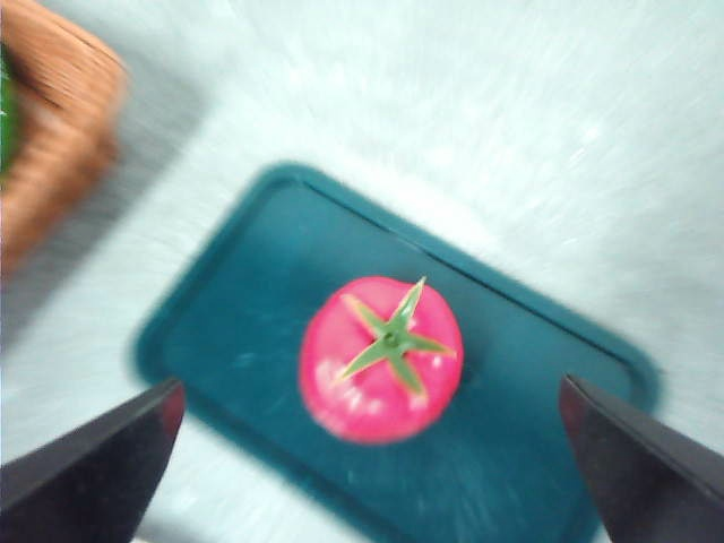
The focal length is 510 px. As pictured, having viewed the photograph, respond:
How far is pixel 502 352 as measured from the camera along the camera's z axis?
287mm

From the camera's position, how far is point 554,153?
0.33 meters

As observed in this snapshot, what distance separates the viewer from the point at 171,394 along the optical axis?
0.12 meters

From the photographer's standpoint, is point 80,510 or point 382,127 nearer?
point 80,510

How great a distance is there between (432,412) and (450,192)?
14.8 centimetres

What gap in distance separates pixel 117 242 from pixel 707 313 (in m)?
0.35

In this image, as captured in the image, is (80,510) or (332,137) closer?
(80,510)

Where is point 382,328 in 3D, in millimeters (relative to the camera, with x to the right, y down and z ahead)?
(5, 26, 226)

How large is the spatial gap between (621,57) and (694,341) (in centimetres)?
19.4

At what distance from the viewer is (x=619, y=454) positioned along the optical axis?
9.6 centimetres

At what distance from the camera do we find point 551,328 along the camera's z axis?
0.29m

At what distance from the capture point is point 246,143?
0.34 m

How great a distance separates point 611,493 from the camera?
100 millimetres

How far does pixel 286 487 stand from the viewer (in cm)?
27.2

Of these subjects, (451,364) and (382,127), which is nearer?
(451,364)

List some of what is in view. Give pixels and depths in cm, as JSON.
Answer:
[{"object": "tomato", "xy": [380, 358], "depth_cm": 22.2}, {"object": "tray", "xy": [243, 311], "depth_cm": 30.0}]

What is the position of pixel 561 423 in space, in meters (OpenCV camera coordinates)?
(0.102, 0.082, 0.273)

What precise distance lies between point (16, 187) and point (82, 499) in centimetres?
23.1
